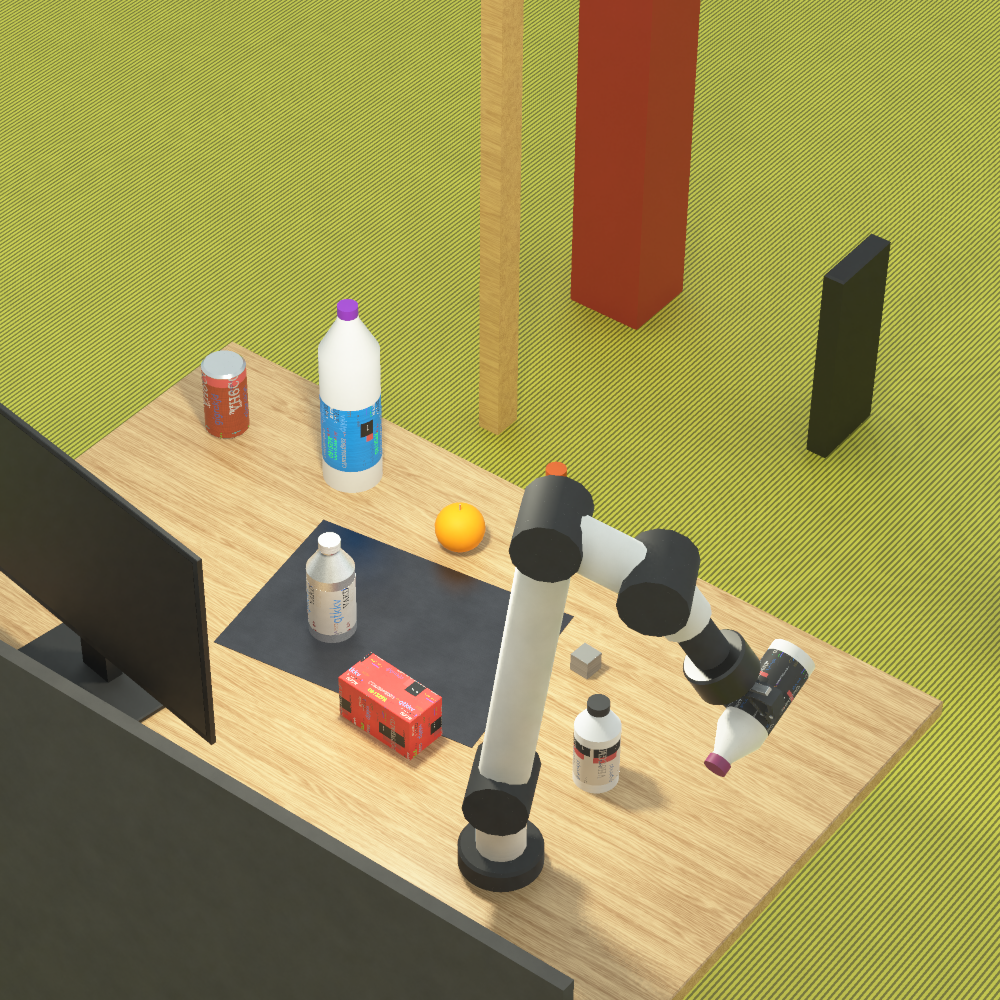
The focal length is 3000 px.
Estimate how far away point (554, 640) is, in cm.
354.1
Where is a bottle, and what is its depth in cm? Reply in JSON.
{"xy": [746, 719], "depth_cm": 354.3}
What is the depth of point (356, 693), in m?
3.972
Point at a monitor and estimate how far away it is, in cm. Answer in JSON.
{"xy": [103, 584], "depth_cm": 389.8}
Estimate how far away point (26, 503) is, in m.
3.958
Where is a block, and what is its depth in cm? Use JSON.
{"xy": [585, 661], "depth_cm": 406.8}
